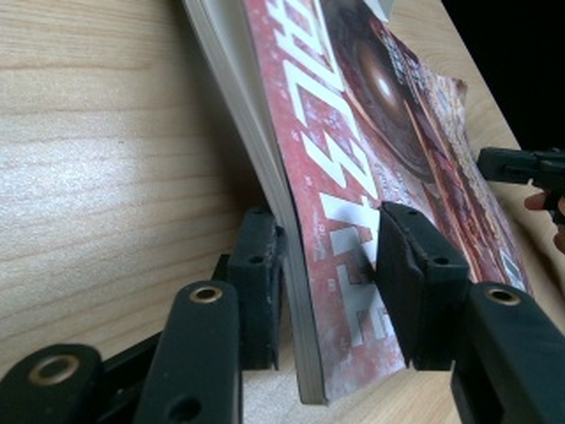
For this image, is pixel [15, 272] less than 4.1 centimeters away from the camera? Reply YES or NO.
NO
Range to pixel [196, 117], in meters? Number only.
0.138
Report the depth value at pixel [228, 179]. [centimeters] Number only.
13.7
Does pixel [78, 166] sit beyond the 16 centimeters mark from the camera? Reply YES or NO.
NO
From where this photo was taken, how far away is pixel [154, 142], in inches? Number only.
4.8
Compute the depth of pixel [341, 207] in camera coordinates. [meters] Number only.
0.110
